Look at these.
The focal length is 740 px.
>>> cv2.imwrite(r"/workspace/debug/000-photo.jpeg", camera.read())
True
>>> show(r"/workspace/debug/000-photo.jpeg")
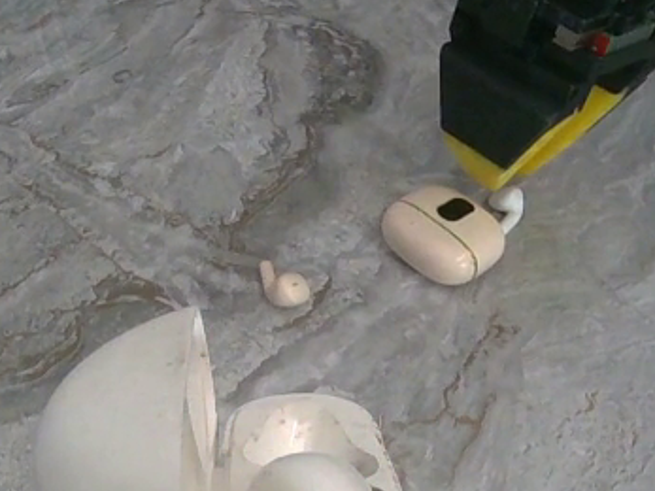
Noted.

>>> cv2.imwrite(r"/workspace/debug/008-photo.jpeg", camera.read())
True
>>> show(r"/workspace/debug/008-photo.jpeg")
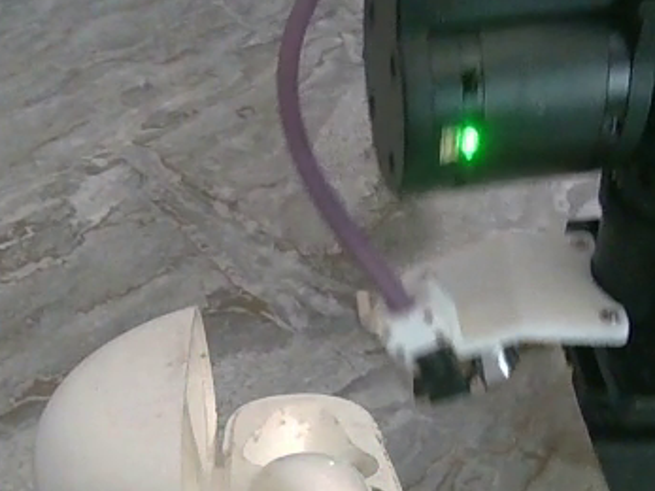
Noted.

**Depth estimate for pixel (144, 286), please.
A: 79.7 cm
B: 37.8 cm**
B

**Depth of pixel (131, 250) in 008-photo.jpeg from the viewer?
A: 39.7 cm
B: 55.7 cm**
A

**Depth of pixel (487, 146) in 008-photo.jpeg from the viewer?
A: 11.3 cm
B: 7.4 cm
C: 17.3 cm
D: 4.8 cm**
C

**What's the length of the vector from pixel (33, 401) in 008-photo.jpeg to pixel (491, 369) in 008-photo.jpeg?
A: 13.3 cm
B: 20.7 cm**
B

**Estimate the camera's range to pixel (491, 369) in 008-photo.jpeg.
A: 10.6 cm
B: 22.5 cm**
B

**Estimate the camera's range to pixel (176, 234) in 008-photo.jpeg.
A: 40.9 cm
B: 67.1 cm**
A

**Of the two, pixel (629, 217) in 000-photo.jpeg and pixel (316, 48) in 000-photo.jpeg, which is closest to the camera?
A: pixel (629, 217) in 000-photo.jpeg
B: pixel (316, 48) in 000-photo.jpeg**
A

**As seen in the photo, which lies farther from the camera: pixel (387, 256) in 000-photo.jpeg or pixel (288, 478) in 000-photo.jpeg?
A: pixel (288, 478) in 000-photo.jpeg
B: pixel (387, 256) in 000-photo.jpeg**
B

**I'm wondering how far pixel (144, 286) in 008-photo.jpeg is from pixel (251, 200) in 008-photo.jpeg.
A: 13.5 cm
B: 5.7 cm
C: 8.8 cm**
C

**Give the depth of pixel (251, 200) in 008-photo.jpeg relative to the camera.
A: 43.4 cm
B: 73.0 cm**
A

